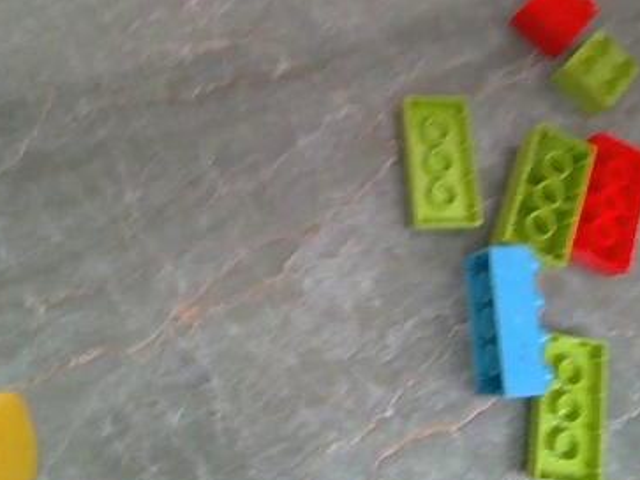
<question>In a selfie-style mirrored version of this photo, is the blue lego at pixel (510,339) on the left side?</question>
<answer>yes</answer>
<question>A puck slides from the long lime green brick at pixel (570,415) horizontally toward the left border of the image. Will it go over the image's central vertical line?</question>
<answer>yes</answer>
